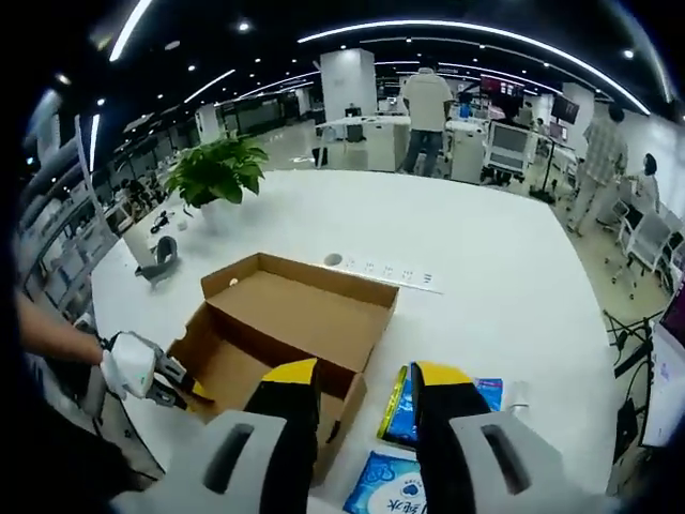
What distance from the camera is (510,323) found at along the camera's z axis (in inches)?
13.51

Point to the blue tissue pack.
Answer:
(401, 418)

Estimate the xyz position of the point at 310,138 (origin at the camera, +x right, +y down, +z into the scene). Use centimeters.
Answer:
(-114.4, -284.9, 459.0)

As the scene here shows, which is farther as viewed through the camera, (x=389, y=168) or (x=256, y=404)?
(x=389, y=168)

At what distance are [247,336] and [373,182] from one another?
28.48 inches

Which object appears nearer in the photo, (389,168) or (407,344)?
(407,344)

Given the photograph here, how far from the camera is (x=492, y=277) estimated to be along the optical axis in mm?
434

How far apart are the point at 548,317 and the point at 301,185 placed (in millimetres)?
955

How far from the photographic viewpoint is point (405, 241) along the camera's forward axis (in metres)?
0.549

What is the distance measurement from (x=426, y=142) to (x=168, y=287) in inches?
106.05

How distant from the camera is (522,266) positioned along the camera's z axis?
1.482 feet

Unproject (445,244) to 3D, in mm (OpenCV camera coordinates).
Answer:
(211, -42, 529)

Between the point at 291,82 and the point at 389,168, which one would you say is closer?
the point at 389,168

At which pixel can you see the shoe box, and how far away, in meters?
(294,321), 0.306 meters

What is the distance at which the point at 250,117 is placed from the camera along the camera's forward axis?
508.3 cm

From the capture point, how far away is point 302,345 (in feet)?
0.853

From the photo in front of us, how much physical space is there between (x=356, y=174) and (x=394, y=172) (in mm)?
2209

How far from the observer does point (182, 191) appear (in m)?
0.562

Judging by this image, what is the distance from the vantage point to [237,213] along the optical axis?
0.687 m
